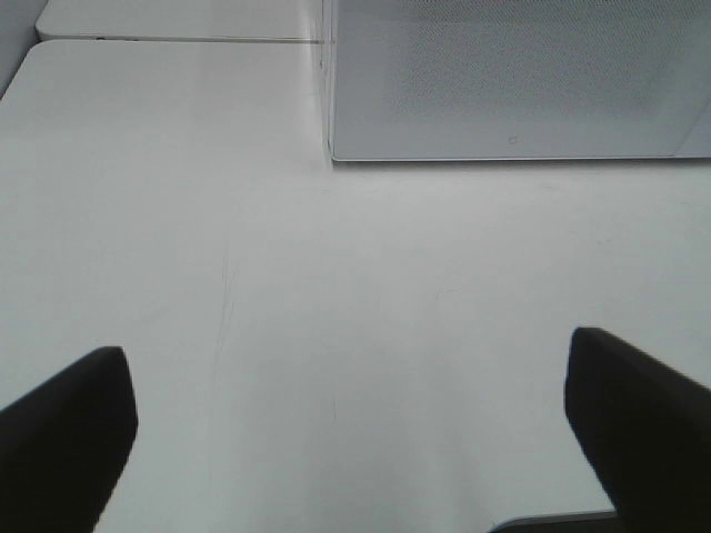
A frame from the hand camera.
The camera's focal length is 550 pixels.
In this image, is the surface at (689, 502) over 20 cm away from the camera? No.
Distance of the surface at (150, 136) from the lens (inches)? ~23.5 in.
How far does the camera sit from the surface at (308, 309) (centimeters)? ~45.4 cm.
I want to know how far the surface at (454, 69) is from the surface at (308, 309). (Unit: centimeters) ~25.1 cm.
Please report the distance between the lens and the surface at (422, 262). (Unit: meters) ~0.493 m.
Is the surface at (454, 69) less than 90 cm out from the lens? Yes.
